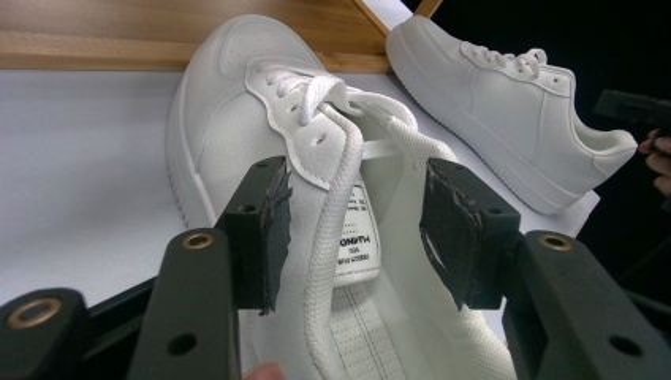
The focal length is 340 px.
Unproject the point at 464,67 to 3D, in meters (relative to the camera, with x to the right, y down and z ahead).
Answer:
(0.131, -0.125, 0.347)

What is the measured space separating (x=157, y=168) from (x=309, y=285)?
145 mm

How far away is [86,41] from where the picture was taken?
20.9cm

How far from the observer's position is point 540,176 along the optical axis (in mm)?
353

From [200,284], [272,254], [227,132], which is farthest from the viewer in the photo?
[227,132]

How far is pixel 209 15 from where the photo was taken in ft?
0.98

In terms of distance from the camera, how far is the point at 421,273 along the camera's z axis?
0.510ft

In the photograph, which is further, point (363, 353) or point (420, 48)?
point (420, 48)

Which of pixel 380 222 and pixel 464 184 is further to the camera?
pixel 380 222

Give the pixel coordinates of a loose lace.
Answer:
(331,214)

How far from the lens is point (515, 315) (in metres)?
0.08

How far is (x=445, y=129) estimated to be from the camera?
0.39 metres

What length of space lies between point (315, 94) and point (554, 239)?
0.09 metres

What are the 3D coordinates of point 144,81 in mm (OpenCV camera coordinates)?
(-126, -72, 225)

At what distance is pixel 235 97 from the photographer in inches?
6.51

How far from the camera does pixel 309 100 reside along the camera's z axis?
0.12 m

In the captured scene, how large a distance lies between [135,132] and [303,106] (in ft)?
0.42
